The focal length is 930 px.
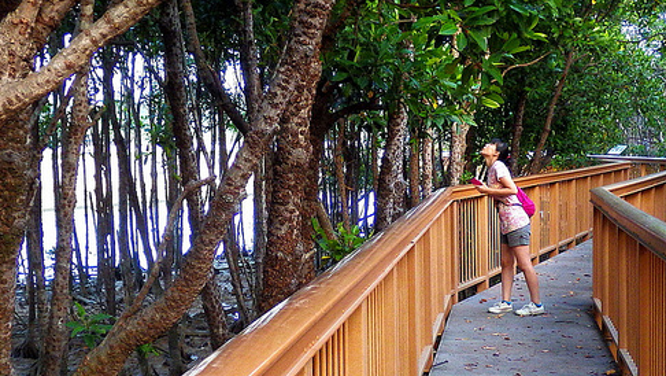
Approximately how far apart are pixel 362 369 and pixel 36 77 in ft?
4.82

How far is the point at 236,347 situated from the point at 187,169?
5.97 meters

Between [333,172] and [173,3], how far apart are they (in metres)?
6.86

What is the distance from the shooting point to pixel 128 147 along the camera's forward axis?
45.1ft

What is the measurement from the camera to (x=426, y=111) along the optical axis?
6681 mm

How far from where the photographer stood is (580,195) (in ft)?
42.4

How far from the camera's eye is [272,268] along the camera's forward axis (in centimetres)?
583

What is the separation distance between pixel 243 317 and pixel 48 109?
573 centimetres

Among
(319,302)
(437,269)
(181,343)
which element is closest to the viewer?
(319,302)

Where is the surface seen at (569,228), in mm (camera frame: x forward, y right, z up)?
(12570, 3110, -541)

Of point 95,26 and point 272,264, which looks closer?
point 95,26

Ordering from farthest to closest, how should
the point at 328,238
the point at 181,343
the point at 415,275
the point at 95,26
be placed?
the point at 181,343 > the point at 328,238 > the point at 415,275 > the point at 95,26

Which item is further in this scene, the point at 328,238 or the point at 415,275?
the point at 328,238

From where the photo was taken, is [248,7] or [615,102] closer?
[248,7]

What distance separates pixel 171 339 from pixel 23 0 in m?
7.81

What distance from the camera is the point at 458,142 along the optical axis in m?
12.3

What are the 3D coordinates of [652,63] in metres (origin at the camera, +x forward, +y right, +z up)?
(20.58, 6.79, 2.62)

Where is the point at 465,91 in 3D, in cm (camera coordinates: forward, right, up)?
(586, 81, 59)

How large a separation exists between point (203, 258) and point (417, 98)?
231 centimetres

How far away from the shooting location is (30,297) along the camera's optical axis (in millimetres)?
12866

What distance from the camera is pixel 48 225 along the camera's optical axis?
31517mm

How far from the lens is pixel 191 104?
12.7 m

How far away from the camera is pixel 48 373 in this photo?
625 centimetres
